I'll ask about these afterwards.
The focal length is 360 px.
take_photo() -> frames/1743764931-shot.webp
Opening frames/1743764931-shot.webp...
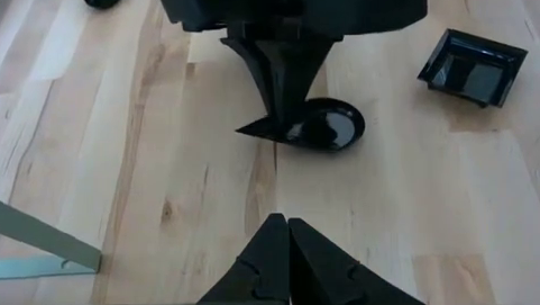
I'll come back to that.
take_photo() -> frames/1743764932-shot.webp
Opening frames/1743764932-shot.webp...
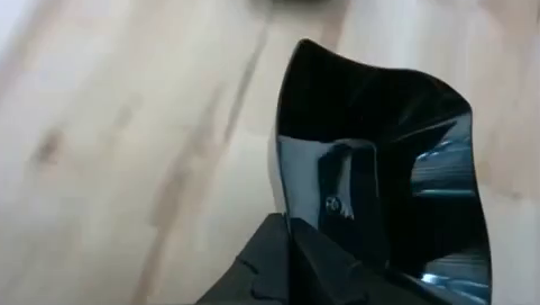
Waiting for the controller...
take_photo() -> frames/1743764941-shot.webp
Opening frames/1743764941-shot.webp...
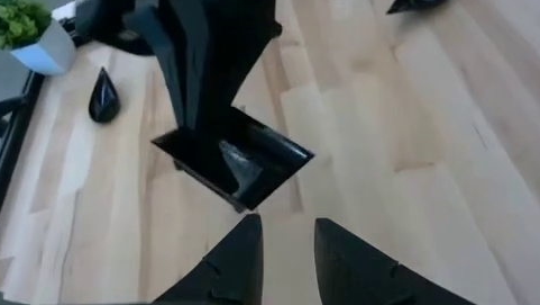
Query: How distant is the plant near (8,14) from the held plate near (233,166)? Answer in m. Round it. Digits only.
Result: 0.52
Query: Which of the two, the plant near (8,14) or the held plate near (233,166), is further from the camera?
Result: plant
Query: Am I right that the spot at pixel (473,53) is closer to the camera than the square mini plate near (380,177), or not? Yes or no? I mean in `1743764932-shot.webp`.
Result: No.
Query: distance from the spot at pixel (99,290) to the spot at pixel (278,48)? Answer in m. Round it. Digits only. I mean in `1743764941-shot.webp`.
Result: 0.35
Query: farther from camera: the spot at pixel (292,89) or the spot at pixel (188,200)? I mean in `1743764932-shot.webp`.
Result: spot at pixel (188,200)
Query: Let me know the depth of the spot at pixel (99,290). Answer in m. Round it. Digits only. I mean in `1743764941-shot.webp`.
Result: 0.36
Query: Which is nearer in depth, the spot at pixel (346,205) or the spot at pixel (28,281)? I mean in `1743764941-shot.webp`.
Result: spot at pixel (346,205)
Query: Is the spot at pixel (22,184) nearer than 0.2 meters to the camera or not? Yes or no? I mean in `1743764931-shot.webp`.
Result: No.
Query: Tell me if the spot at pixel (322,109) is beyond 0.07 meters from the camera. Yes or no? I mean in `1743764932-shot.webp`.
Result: Yes.
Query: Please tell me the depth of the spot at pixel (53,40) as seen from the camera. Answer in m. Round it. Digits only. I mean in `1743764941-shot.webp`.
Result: 0.58
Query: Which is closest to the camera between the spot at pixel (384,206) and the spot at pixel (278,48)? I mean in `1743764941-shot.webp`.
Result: spot at pixel (384,206)
